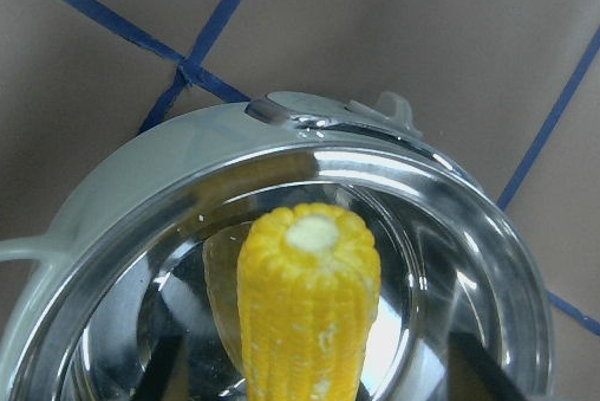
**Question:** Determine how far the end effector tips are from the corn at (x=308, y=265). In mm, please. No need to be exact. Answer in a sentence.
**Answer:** I'd put it at 73 millimetres.

